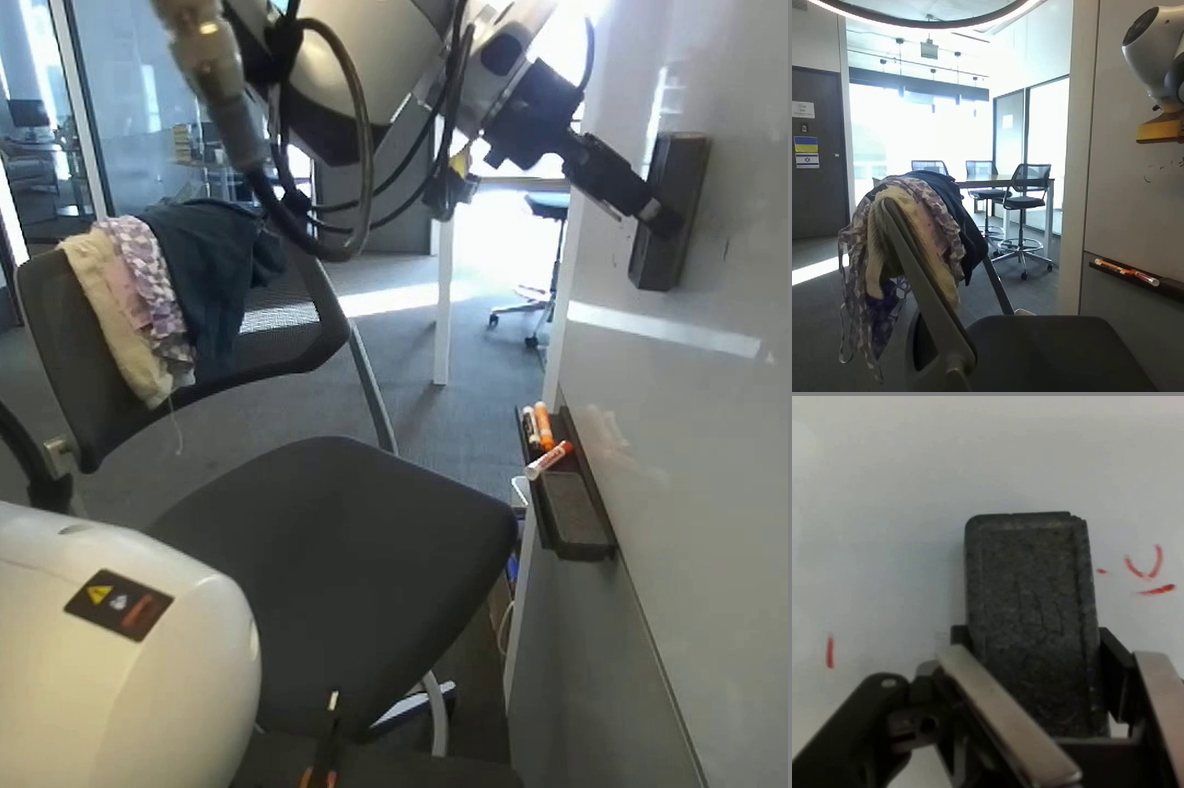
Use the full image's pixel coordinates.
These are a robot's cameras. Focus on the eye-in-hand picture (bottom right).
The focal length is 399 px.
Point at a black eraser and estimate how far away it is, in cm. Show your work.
Pixel: (1029, 581)
Opposite edges: (969, 632), (1097, 619)
Apparent size = √((1097 - 969)² + (632 - 619)²) = 129 px
Physical size ≈ 4.9 cm
Depth = focal length · physical size / apparent size = 399 · 4.9 / 129 = 15.2 cm
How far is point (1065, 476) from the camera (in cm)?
20.4
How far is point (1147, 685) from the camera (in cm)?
11.2
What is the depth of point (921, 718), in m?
0.113
